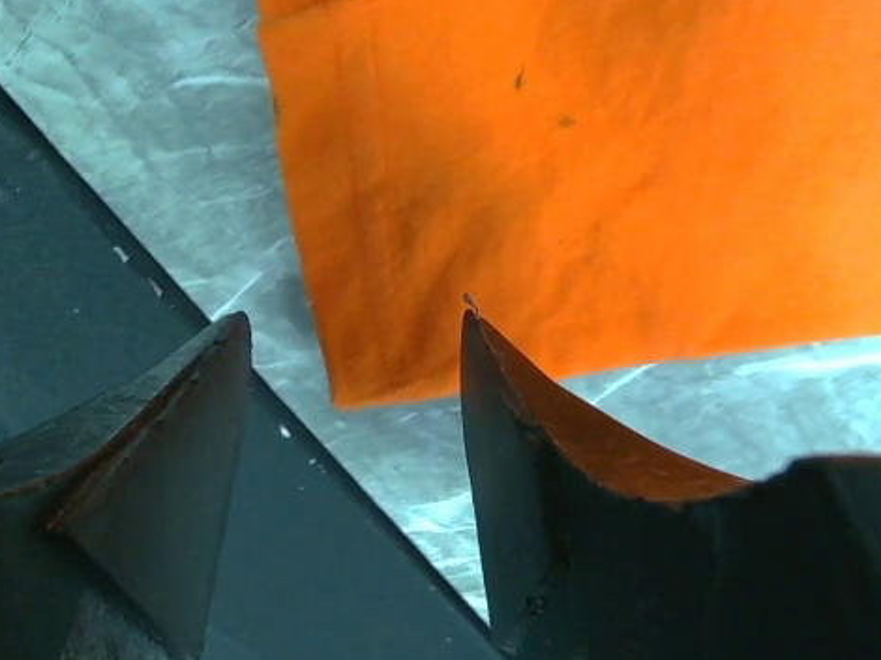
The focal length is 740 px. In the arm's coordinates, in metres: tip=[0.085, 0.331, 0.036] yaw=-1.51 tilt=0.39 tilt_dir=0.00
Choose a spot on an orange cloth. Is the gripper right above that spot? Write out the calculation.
Orange cloth: pixel (615, 59)
Going straight down, the gripper lands at: (354, 274)
Gap right in the picture ≈ 0.054 m
Gap up in the picture ≈ 0.049 m
Picture right, in the arm's axes = (cos(yaw), sin(yaw)) = (cos(-1.51), sin(-1.51)) = (0.061, -0.998)
Picture up, in the arm's axes = (-sin(yaw), cos(yaw)) = (0.998, 0.061)
Move = gap right × picture right + gap up × picture up = 0.054 × (0.061, -0.998) + 0.049 × (0.998, 0.061) = (0.052, -0.051) m
Goal = tip + move = (0.085, 0.331) + (0.052, -0.051) = (0.137, 0.280) m
Distance to move = √(0.052² + (-0.051)²) = 0.073 m
Lined up (within 0.02 m)? 0.073 ≥ 0.02, so no
